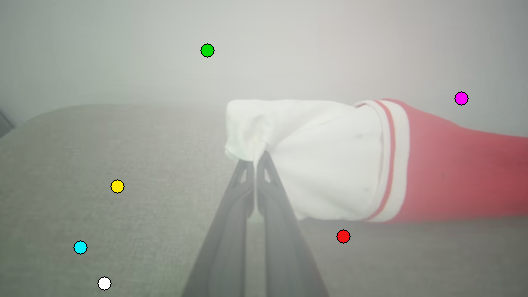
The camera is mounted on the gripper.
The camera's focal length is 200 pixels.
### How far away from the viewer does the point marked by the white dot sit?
12.8 centimetres

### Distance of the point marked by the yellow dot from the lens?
18.7 centimetres

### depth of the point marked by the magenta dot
38.3 centimetres

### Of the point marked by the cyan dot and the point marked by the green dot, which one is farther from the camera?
the point marked by the green dot

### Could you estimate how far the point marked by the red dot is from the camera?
16.9 centimetres

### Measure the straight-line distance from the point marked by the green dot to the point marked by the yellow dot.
27.8 centimetres

